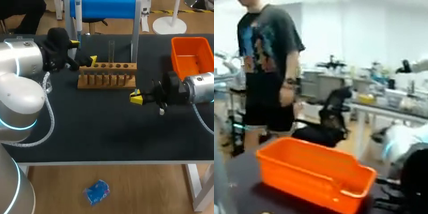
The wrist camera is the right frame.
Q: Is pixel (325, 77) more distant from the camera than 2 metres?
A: yes
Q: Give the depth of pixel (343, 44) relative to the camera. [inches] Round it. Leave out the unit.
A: 207
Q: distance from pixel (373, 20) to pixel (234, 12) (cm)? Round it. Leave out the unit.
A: 370
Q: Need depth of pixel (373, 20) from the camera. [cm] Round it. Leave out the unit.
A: 485
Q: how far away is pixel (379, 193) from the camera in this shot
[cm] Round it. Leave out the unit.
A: 59
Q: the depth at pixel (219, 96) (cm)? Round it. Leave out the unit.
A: 405
